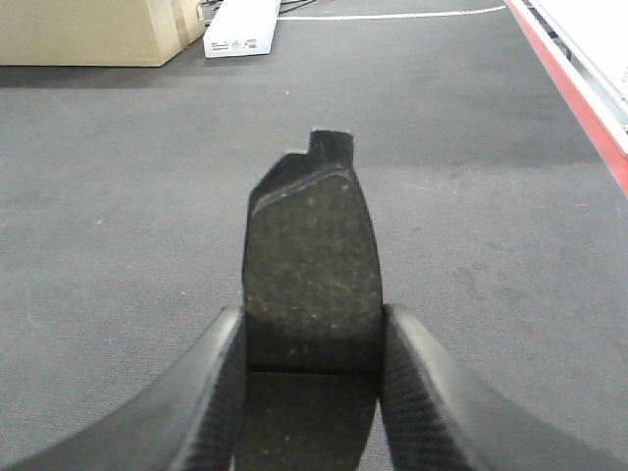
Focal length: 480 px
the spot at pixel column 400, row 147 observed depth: 26.9 in.
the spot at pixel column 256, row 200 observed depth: 4.8 in.
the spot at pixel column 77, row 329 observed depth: 17.7 in.
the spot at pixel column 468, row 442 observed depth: 2.6 in.
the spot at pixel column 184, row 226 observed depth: 22.3 in.
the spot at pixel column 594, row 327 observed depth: 16.1 in.
